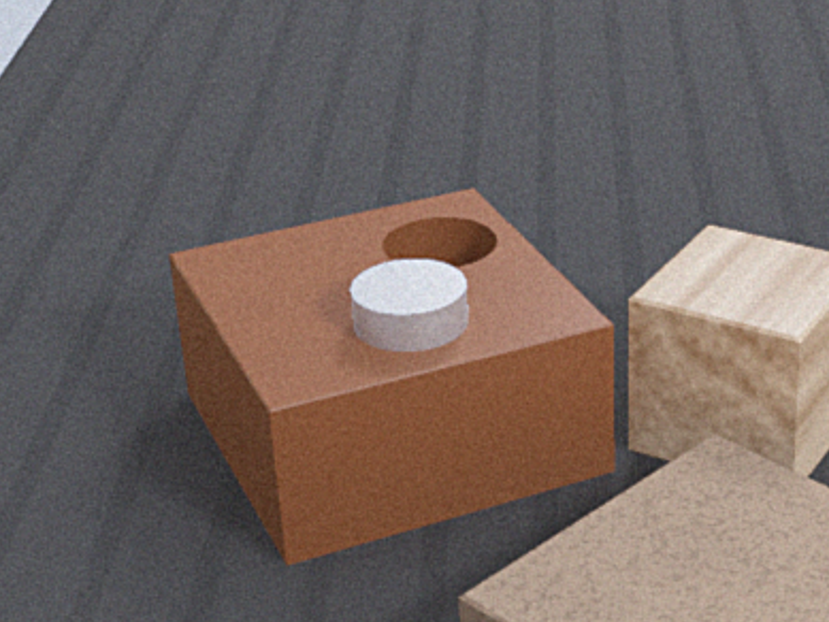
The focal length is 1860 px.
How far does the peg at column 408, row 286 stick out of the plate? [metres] 0.010 meters.
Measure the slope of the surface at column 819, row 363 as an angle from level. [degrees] 90°.
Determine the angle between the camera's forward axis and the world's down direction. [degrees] 61°.
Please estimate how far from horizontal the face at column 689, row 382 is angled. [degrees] 90°.
